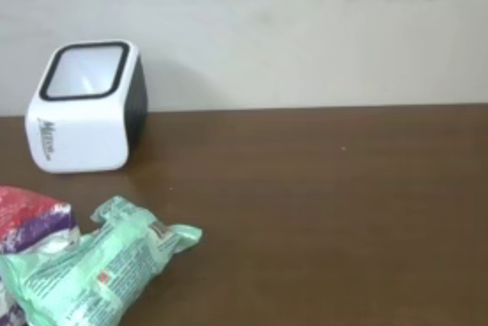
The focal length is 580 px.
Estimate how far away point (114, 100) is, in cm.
51.7
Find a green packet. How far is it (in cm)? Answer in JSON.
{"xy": [75, 280], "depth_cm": 32.2}
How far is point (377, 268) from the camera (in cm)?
39.1
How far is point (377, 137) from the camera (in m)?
0.569
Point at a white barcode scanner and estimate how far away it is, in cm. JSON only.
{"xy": [85, 116], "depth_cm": 50.7}
